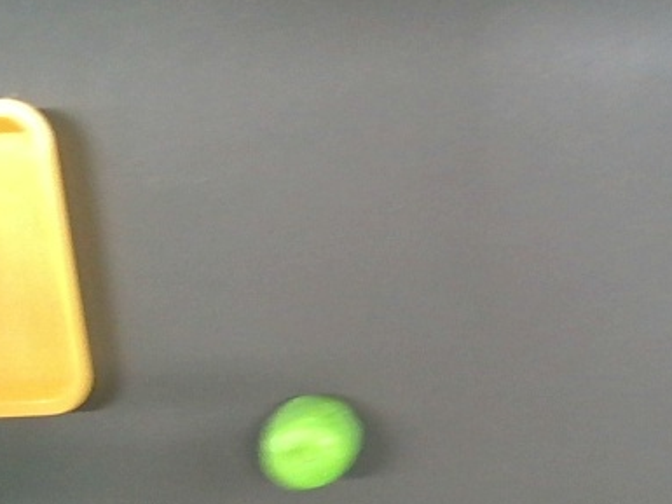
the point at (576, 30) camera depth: 0.532 m.
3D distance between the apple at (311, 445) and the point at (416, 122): 0.275 m.
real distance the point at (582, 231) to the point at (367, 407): 0.241 m.
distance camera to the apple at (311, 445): 0.537 m.
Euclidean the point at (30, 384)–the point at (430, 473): 0.368 m.
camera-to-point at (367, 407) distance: 0.594 m.
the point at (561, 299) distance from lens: 0.560 m.
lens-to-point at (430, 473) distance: 0.595 m.
